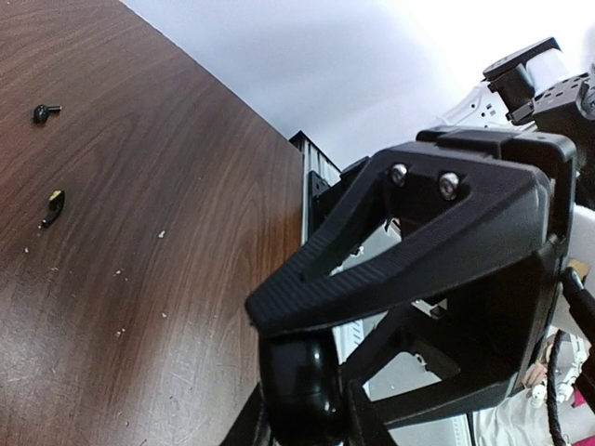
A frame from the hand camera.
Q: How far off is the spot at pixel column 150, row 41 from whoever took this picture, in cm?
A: 39.7 centimetres.
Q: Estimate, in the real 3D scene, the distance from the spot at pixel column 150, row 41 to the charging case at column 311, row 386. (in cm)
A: 53.9 centimetres.
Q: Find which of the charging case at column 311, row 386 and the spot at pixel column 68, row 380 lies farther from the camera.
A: The spot at pixel column 68, row 380.
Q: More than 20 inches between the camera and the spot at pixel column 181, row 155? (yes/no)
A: No.
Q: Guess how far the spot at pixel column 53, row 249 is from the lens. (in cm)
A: 17.6 centimetres.
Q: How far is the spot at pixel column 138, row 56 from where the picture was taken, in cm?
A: 35.8 centimetres.
